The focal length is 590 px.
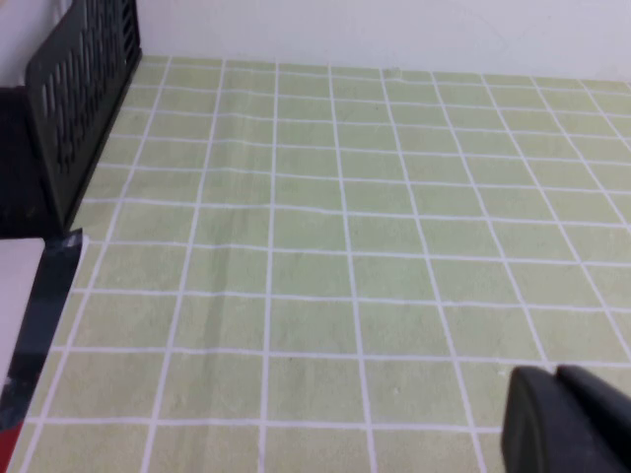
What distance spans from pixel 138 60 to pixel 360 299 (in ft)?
1.117

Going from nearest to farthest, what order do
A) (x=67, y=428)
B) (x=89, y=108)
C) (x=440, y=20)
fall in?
(x=67, y=428) < (x=89, y=108) < (x=440, y=20)

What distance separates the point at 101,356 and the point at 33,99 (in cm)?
13.5

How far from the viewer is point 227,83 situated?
53.8 centimetres

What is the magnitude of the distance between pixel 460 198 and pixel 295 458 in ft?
0.796

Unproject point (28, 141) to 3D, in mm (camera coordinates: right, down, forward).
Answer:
(-145, -53, 313)

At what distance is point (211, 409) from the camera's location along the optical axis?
0.279 metres

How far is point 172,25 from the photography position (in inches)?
21.77

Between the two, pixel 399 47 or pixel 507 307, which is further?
pixel 399 47

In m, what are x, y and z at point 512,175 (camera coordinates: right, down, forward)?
(0.159, -0.053, 0.465)

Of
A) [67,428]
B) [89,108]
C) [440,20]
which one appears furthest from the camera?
[440,20]

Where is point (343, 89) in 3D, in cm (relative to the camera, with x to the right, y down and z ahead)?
(3.3, -14.3, 55.0)

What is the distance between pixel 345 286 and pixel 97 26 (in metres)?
0.259

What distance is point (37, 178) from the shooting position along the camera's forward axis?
329mm

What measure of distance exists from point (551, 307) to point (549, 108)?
27.0cm

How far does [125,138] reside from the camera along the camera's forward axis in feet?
1.483

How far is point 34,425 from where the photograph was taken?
10.23 inches

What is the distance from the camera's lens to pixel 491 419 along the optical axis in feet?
0.965

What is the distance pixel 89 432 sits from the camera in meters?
0.262

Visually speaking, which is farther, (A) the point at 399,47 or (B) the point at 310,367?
(A) the point at 399,47

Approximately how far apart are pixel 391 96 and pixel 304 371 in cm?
32.7

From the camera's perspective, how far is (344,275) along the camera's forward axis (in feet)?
1.182
